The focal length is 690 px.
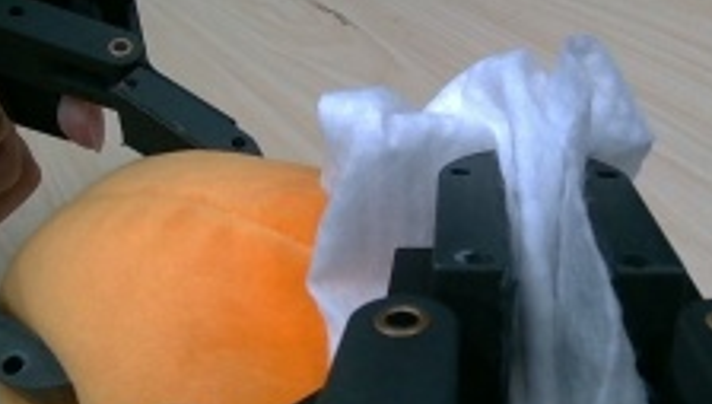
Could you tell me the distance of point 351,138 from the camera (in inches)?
4.20

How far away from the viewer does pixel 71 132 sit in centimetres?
19.8

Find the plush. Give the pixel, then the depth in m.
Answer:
(166, 287), 0.119 m

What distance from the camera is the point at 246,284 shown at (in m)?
0.117

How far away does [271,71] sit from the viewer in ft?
1.285

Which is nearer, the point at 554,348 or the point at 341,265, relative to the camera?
the point at 554,348

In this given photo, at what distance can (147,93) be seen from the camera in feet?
0.544

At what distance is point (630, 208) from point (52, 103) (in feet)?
0.531

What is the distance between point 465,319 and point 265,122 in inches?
11.51

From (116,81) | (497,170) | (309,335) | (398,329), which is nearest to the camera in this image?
(398,329)

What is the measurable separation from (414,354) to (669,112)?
0.277 meters

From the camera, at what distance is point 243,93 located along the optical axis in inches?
14.98

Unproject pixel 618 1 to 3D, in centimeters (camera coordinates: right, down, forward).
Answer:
(15.0, -11.5, 37.5)

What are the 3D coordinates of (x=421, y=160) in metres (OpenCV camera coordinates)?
(0.010, -0.006, 0.103)

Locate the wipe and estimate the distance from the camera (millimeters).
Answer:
[532, 125], 104 millimeters

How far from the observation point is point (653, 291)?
0.073 m

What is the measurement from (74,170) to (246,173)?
243 millimetres

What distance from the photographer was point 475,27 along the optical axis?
15.10 inches
